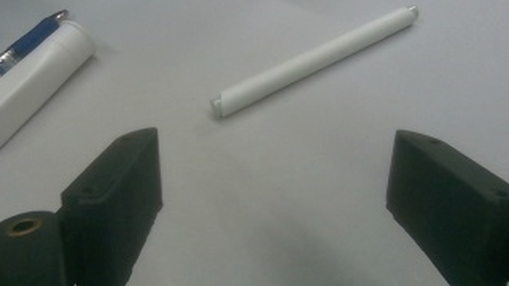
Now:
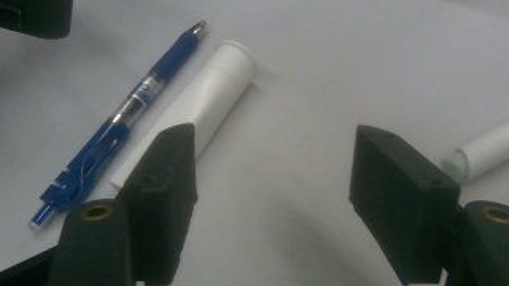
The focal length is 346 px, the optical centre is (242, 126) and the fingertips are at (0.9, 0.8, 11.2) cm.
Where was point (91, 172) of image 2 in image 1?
out of view
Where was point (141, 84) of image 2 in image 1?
out of view
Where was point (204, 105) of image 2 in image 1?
[37, 69]
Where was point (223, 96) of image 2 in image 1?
[58, 64]
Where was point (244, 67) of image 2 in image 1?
[79, 42]
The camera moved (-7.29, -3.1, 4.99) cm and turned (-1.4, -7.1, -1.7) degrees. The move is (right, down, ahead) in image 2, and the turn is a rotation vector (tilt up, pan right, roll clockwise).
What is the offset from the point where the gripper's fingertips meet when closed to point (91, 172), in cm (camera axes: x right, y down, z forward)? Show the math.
Match in image 1: out of view, so can't triangulate
Depth ≈ 16.2 cm
Right of the camera = (x - centre x) × depth / focal length = (91 - 242) × 16.2 / 346 = -7.1 cm
Down from the camera = (y - centre y) × depth / focal length = (172 - 126) × 16.2 / 346 = 2.2 cm
From the fingertips = (right, down, depth) - fingertips = (-7.1, 2.2, 16.2) - (0.9, 0.8, 11.2) = (-8.0, 1.4, 5.0) cm
Would closing now pinch that exact spot? no
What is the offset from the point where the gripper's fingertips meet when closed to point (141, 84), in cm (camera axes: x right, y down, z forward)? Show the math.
Match in image 1: out of view, so can't triangulate
Depth ≈ 19.0 cm
Right of the camera = (x - centre x) × depth / focal length = (141 - 242) × 19.0 / 346 = -5.5 cm
Down from the camera = (y - centre y) × depth / focal length = (84 - 126) × 19.0 / 346 = -2.3 cm
From the fingertips = (right, down, depth) - fingertips = (-5.5, -2.3, 19.0) - (0.9, 0.8, 11.2) = (-6.4, -3.1, 7.8) cm
Would closing now pinch that exact spot? no
